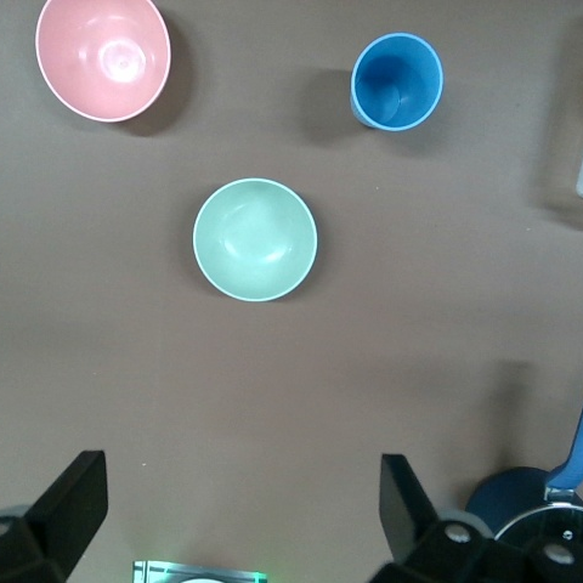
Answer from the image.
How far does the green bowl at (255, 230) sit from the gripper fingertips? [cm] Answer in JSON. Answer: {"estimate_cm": 41.2}
